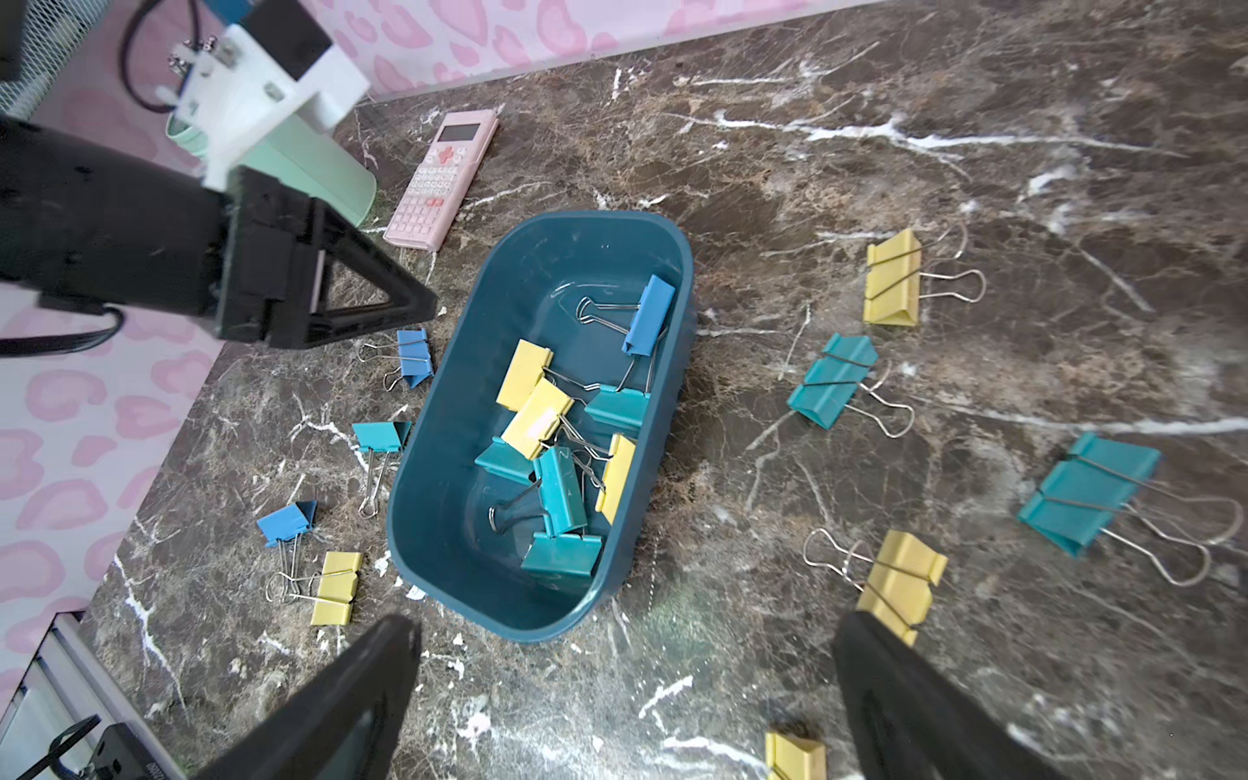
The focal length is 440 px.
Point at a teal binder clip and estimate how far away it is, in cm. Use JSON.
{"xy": [500, 459], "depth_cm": 32.3}
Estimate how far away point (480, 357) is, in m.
0.326
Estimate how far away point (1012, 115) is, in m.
0.276
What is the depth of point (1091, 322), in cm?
22.7
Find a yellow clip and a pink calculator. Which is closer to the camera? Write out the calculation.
Yellow clip: pixel (530, 359), depth ≈ 34.0 cm
Pink calculator: pixel (439, 182), depth ≈ 47.1 cm
Compare the depths: 34.0 < 47.1
Closer to the camera: yellow clip
